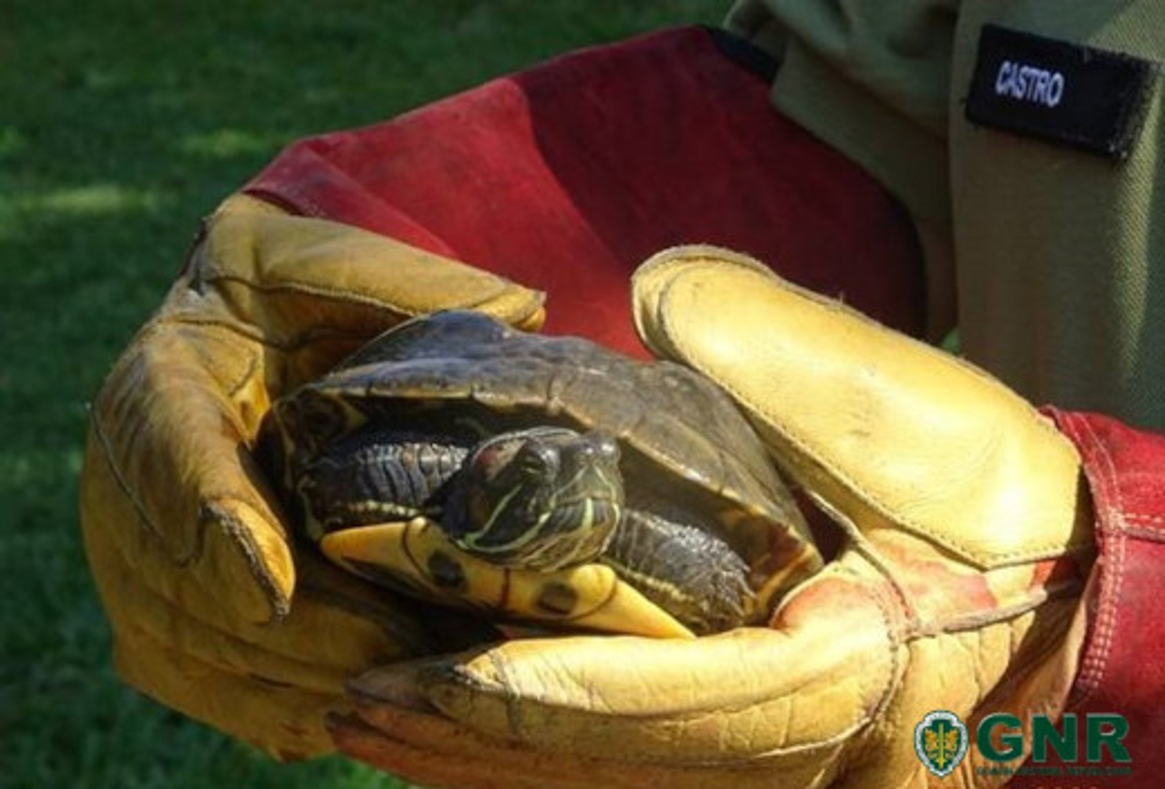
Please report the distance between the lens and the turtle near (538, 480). 34.7in
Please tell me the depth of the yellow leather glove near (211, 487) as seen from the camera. 35.7in
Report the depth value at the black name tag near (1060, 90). 41.2in
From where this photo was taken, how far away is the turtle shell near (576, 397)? 36.2in
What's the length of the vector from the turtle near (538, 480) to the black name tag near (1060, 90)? 10.6in
